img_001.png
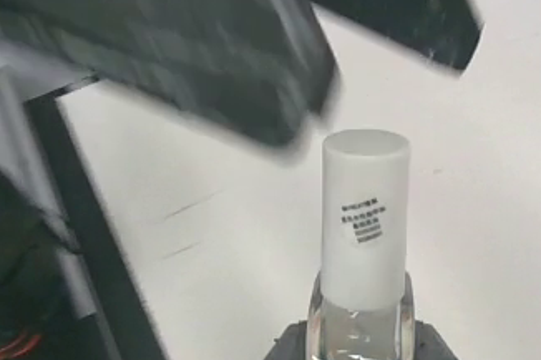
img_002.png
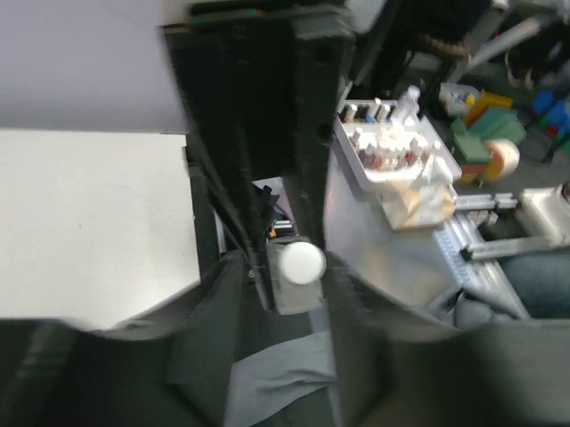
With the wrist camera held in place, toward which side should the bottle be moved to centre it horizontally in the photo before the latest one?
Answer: Left.
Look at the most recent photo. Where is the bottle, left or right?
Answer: Right.
